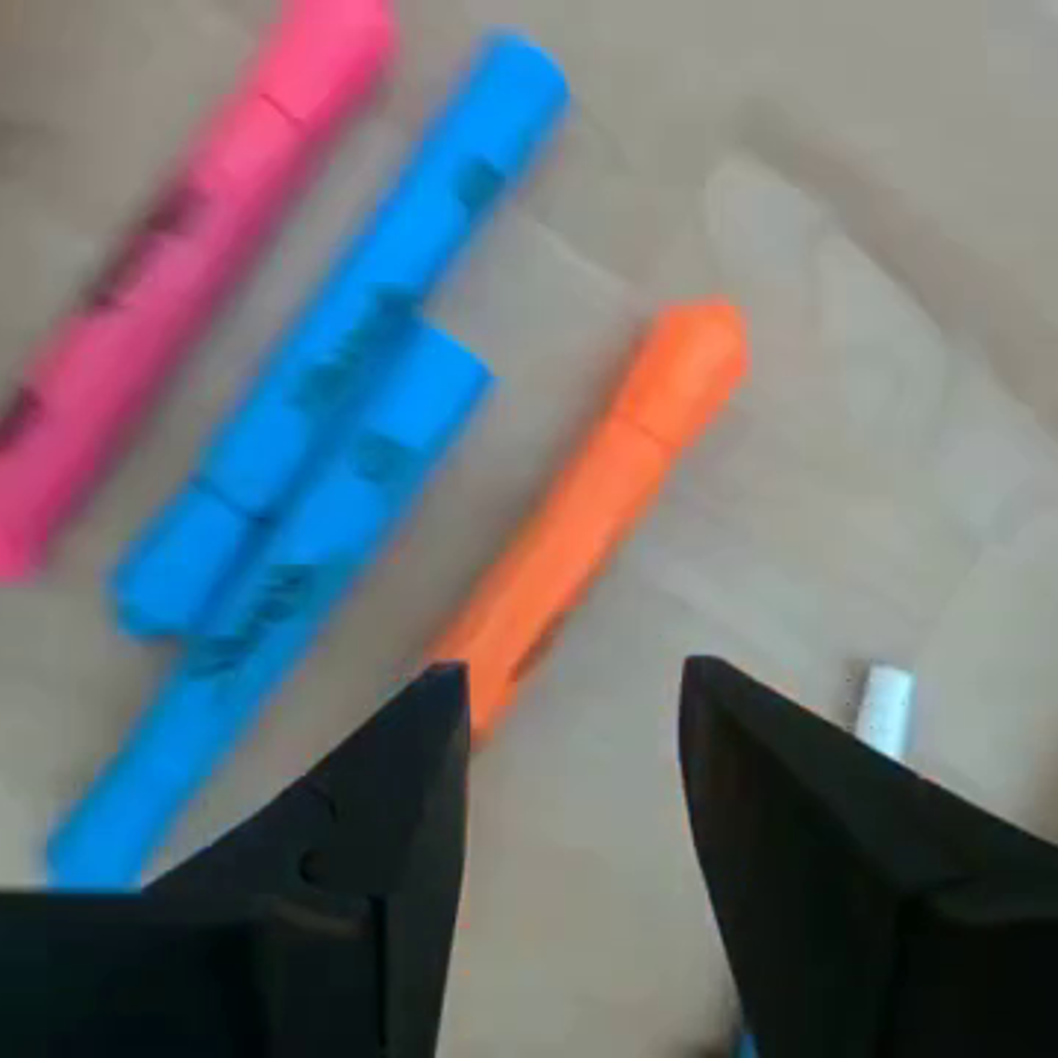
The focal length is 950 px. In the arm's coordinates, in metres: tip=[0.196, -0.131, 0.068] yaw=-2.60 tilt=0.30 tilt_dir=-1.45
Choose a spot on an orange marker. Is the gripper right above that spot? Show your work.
Orange marker: at (595, 504)
Spot straight below the gripper: (483, 604)
Gap right in the picture: about 0.021 m
Gap up in the picture: about 0.019 m
Picture right, in the arm's axes = (cos(yaw), sin(yaw)) = (cos(-2.60), sin(-2.60)) = (-0.857, -0.516)
Picture up, in the arm's axes = (-sin(yaw), cos(yaw)) = (0.516, -0.857)
Move = gap right * picture right + gap up * picture up = 0.021 * (-0.857, -0.516) + 0.019 * (0.516, -0.857) = (-0.008, -0.027) m
Goal = tip + move = (0.196, -0.131) + (-0.008, -0.027) = (0.188, -0.158) m
Length of the move = sqrt((-0.008)^2 + (-0.027)^2) = 0.028 m
Lined up (within 0.02 m)? 0.028 >= 0.02, so no
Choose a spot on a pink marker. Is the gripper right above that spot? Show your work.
Pink marker: at (157, 271)
Spot straight below the gripper: (483, 604)
Gap right in the picture: about -0.058 m
Gap up in the picture: about 0.059 m
Picture right, in the arm's axes = (cos(yaw), sin(yaw)) = (cos(-2.60), sin(-2.60)) = (-0.857, -0.516)
Picture up, in the arm's axes = (-sin(yaw), cos(yaw)) = (0.516, -0.857)
Move = gap right * picture right + gap up * picture up = -0.058 * (-0.857, -0.516) + 0.059 * (0.516, -0.857) = (0.080, -0.021) m
Goal = tip + move = (0.196, -0.131) + (0.080, -0.021) = (0.276, -0.152) m
Length of the move = sqrt(0.080^2 + (-0.021)^2) = 0.083 m
Lined up (within 0.02 m)? 0.083 >= 0.02, so no
